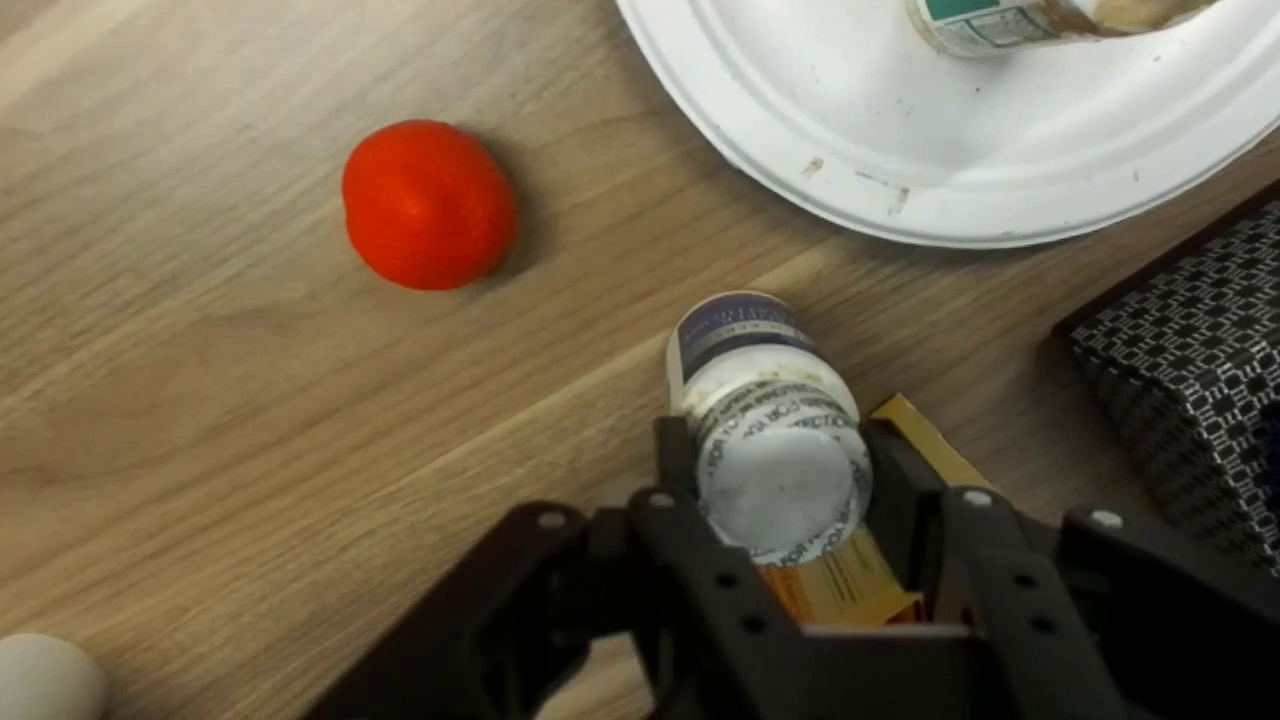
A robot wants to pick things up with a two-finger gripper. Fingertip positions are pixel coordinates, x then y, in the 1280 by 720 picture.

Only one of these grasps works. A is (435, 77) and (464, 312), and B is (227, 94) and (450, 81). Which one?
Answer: A

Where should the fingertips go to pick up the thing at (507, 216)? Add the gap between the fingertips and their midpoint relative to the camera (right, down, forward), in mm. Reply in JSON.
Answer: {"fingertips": [[371, 85], [501, 304]], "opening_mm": 66, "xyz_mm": [-56, -45, 200]}

